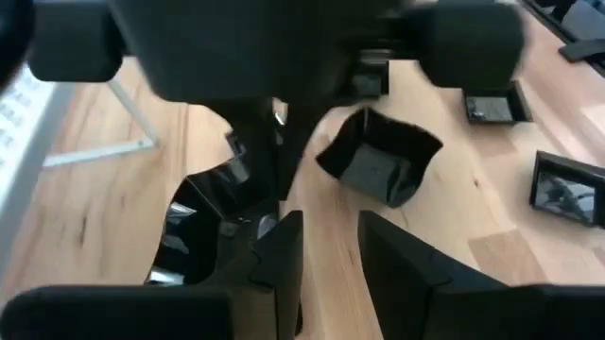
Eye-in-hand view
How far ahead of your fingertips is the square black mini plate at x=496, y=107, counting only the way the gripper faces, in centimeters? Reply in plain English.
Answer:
Counting only the direction the gripper points, the square black mini plate at x=496, y=107 is ahead of the jaw tips by 23.2 cm.
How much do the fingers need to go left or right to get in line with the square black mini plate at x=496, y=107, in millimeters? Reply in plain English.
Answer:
The lateral offset of the square black mini plate at x=496, y=107 from the gripper fingertips is 193 mm to the right.
